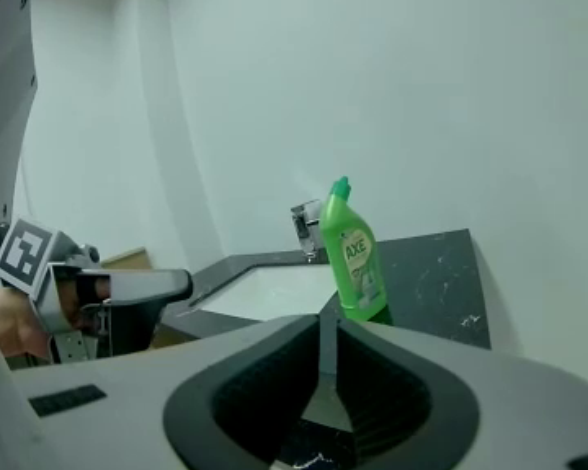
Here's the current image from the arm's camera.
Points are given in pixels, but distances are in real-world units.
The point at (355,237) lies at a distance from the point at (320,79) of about 56.0cm.
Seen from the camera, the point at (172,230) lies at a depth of 99.5cm.
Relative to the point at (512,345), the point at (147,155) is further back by 35.0cm.
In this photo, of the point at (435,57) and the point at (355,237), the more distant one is the point at (435,57).
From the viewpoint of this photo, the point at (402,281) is 46.7cm away.
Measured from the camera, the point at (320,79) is 65.6cm away.
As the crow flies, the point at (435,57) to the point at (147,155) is 110.4cm.
